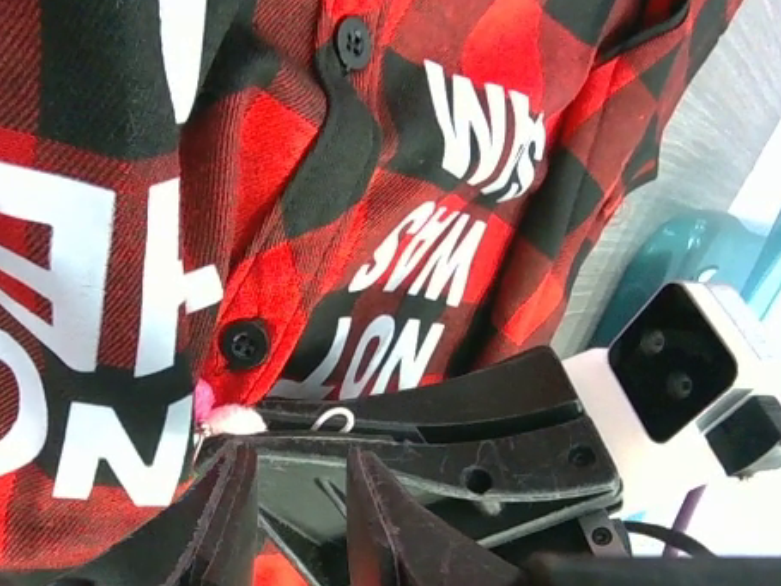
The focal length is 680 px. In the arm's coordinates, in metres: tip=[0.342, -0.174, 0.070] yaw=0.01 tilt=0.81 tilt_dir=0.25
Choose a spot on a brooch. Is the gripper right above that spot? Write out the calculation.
Brooch: at (237, 420)
Where the gripper would land: (195, 377)
Offset right in the picture: about 0.004 m
Offset up in the picture: about -0.010 m
Picture right, in the arm's axes = (cos(yaw), sin(yaw)) = (cos(0.01), sin(0.01)) = (1.000, 0.010)
Picture up, in the arm's axes = (-sin(yaw), cos(yaw)) = (-0.010, 1.000)
Move = offset right * picture right + offset up * picture up = 0.004 * (1.000, 0.010) + (-0.010) * (-0.010, 1.000) = (0.004, -0.010) m
New position = tip + move = (0.342, -0.174) + (0.004, -0.010) = (0.346, -0.184) m
Length of the move = sqrt(0.004^2 + (-0.010)^2) = 0.011 m
Lined up (within 0.02 m)? 0.011 < 0.02, so yes
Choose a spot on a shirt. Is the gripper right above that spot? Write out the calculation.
Shirt: at (484, 57)
Where the gripper would land: (195, 377)
Offset right in the picture: about 0.135 m
Offset up in the picture: about 0.048 m
Picture right, in the arm's axes = (cos(yaw), sin(yaw)) = (cos(0.01), sin(0.01)) = (1.000, 0.010)
Picture up, in the arm's axes = (-sin(yaw), cos(yaw)) = (-0.010, 1.000)
Move = offset right * picture right + offset up * picture up = 0.135 * (1.000, 0.010) + 0.048 * (-0.010, 1.000) = (0.135, 0.049) m
New position = tip + move = (0.342, -0.174) + (0.135, 0.049) = (0.477, -0.125) m
Length of the move = sqrt(0.135^2 + 0.049^2) = 0.144 m
Lined up (within 0.02 m)? 0.144 >= 0.02, so no
